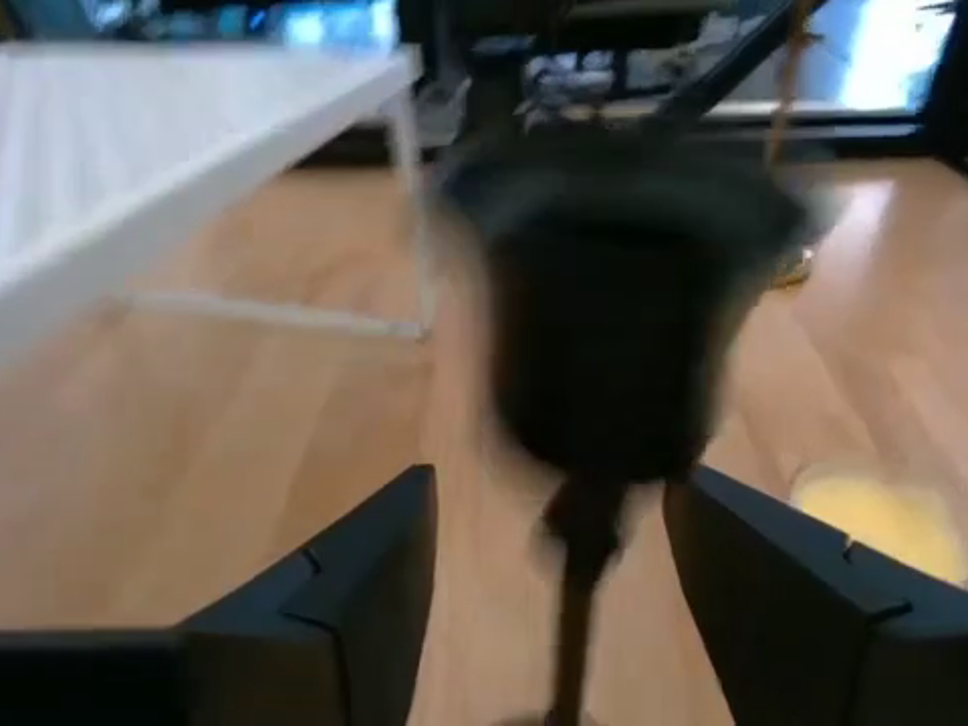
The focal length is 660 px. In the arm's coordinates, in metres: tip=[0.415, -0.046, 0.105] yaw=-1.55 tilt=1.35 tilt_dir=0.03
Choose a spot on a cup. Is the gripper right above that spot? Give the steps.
Cup: pixel (612, 323)
Going straight down, the gripper lands: below the image
Gap right in the image ≈ 0.007 m
Gap up in the image ≈ -0.015 m (measured parallel to the ground, though from here the point appears above the landing spot)
Image right, in the arm's axes = (cos(yaw), sin(yaw)) = (cos(-1.55), sin(-1.55)) = (0.021, -1.000)
Image up, in the arm's axes = (-sin(yaw), cos(yaw)) = (1.000, 0.021)
Move = gap right × image right + gap up × image up = 0.007 × (0.021, -1.000) + (-0.015) × (1.000, 0.021) = (-0.015, -0.007) m
New position = tip + move = (0.415, -0.046) + (-0.015, -0.007) = (0.400, -0.053) m
Length of the move = √((-0.015)² + (-0.007)²) = 0.017 m
Lined up (within 0.02 m)? 0.017 < 0.02, so yes
